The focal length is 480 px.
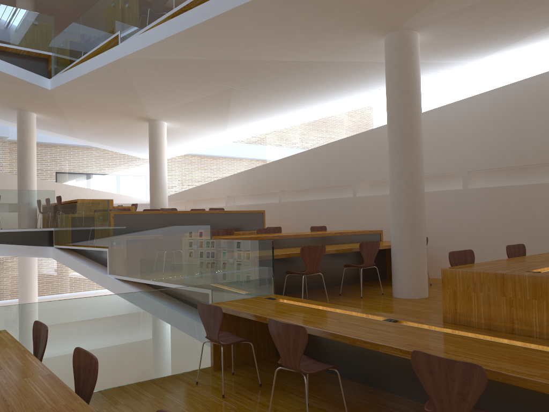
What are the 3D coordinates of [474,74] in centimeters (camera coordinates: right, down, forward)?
(300, -198, 715)

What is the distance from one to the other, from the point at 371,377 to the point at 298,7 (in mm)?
3844

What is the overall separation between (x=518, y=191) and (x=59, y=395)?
626 centimetres

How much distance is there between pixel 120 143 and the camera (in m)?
14.4

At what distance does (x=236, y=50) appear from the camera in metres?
6.75

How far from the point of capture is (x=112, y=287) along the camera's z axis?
296 inches

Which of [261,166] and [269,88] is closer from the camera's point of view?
[269,88]

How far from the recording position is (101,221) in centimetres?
793

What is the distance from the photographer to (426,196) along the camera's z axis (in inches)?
301

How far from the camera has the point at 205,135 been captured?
12.6 metres

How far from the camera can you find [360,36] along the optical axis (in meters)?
6.05

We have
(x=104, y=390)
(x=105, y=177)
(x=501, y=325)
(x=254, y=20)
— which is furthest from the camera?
(x=105, y=177)

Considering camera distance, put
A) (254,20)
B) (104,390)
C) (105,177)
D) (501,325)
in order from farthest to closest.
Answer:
(105,177) → (254,20) → (104,390) → (501,325)

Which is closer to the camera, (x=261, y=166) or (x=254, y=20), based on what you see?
(x=254, y=20)

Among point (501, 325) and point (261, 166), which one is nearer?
point (501, 325)

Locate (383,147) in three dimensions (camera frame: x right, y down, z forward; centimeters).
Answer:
(190, -102, 834)

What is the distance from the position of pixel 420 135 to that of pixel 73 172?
11667 mm

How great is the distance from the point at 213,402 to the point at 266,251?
1.73 metres

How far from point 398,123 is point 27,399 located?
4.90 meters

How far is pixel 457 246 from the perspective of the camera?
23.7ft

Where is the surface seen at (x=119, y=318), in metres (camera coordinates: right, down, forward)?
(-1.30, 0.94, 3.98)

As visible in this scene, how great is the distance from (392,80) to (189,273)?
3484mm

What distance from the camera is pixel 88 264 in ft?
27.4
